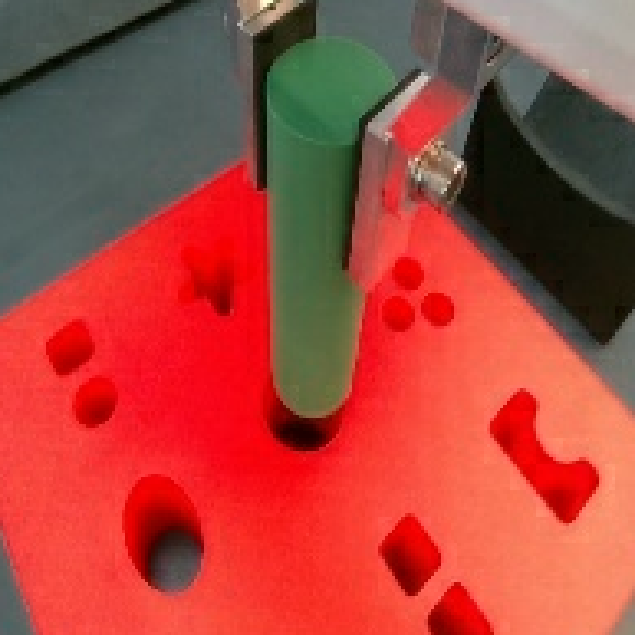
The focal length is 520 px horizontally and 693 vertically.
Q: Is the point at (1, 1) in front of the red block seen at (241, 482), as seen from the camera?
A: no
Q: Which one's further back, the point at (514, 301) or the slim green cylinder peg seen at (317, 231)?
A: the point at (514, 301)
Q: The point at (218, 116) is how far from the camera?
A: approximately 36.7 centimeters
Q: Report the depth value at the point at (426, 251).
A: approximately 26.2 centimeters
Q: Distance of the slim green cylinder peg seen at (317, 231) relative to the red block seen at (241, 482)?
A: approximately 9.9 centimeters
